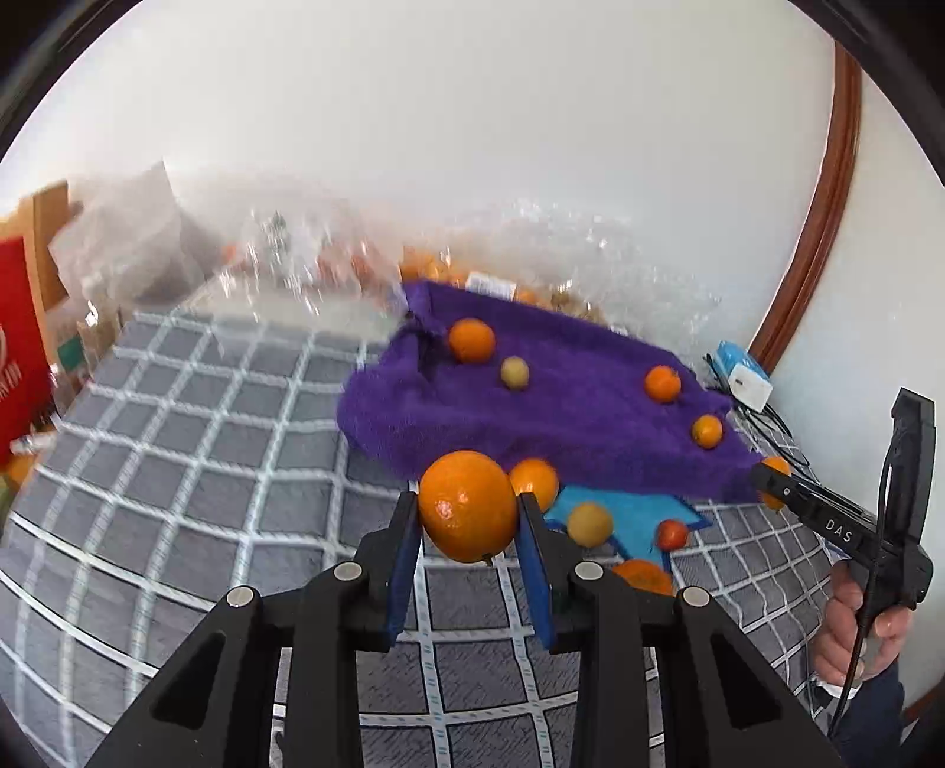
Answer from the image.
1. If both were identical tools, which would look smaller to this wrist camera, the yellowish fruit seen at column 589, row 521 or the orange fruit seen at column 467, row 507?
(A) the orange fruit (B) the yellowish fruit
B
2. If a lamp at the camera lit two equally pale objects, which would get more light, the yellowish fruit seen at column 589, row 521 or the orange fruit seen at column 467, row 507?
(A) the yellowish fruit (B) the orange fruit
B
